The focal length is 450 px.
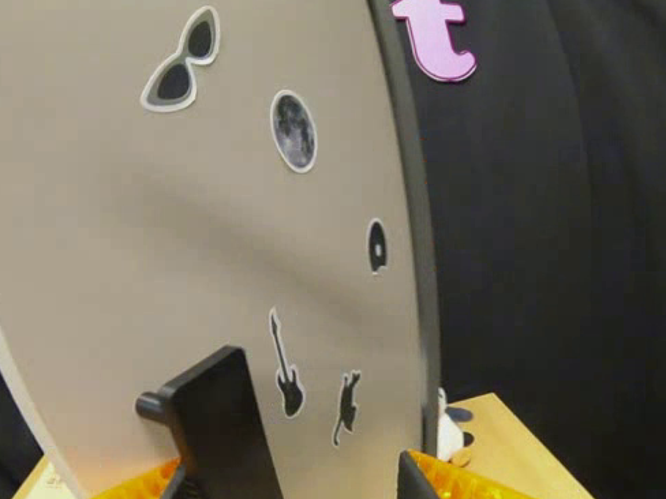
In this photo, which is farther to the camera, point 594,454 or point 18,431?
point 594,454

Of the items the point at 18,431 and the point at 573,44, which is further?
the point at 573,44

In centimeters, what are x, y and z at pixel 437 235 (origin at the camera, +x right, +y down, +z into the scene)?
(22.7, -3.7, 95.1)

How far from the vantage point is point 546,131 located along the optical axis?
93.2 centimetres

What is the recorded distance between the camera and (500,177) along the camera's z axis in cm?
94.2

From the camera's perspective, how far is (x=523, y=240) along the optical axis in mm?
964

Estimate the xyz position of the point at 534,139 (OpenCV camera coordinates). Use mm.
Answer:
(468, -294, 934)

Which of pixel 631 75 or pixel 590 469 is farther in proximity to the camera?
pixel 590 469

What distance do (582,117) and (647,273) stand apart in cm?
44.7

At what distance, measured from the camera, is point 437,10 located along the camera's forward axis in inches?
34.37

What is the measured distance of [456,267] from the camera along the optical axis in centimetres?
96.4

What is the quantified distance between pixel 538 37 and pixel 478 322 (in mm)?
815

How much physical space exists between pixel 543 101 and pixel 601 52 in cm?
23.0

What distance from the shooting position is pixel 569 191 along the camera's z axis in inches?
37.48

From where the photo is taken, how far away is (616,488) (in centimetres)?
88.9

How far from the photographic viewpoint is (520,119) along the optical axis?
3.039 feet

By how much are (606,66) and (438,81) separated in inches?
17.21
